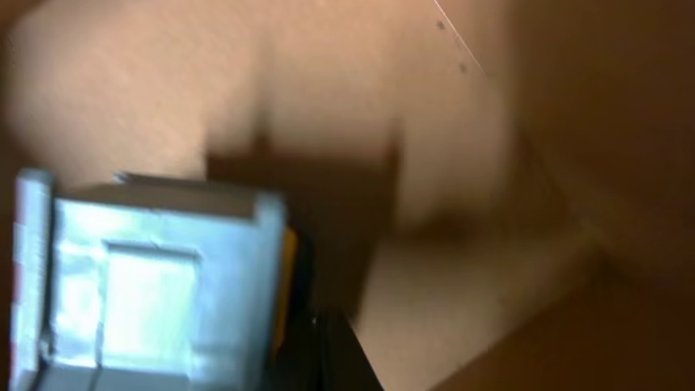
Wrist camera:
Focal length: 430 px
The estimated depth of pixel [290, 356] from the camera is seven centimetres.
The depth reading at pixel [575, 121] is twelve centimetres.
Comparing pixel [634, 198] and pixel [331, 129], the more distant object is pixel [331, 129].
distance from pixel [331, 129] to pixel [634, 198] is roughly nine centimetres
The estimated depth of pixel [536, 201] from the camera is fifteen centimetres.
